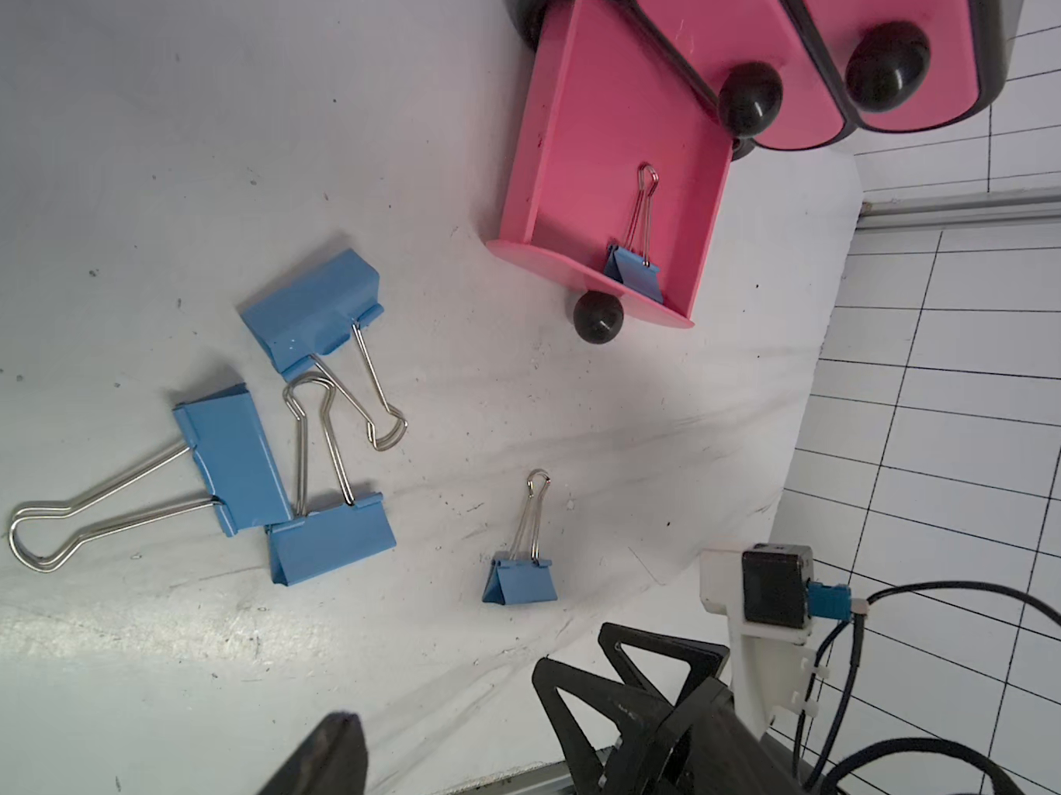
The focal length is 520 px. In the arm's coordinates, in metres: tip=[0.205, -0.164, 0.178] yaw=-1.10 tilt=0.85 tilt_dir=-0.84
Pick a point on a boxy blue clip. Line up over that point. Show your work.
Boxy blue clip: pixel (521, 575)
Spot straight below the gripper: (201, 493)
Error right in the image ≈ 0.171 m
Error up in the image ≈ -0.099 m
Image right, in the arm's axes = (cos(yaw), sin(yaw)) = (cos(-1.10), sin(-1.10)) = (0.454, -0.891)
Image up, in the arm's axes = (-sin(yaw), cos(yaw)) = (0.891, 0.454)
Move = error right * image right + error up * image up = 0.171 * (0.454, -0.891) + (-0.099) * (0.891, 0.454) = (-0.011, -0.197) m
Target = tip + move = (0.205, -0.164) + (-0.011, -0.197) = (0.194, -0.361) m
Distance to move = sqrt((-0.011)^2 + (-0.197)^2) = 0.197 m
Lined up already (within 0.02 m)? 0.197 >= 0.02, so no
